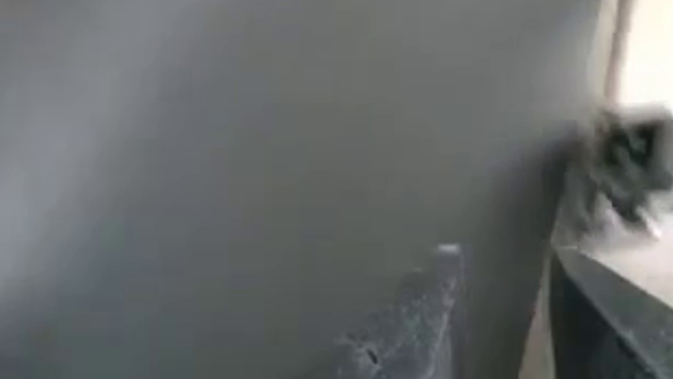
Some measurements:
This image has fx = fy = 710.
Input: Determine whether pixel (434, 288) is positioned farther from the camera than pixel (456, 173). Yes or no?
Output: no
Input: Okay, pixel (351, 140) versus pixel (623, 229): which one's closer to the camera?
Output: pixel (351, 140)
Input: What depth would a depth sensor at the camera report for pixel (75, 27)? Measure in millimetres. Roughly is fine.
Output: 249
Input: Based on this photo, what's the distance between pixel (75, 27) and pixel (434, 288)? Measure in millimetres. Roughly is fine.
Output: 199
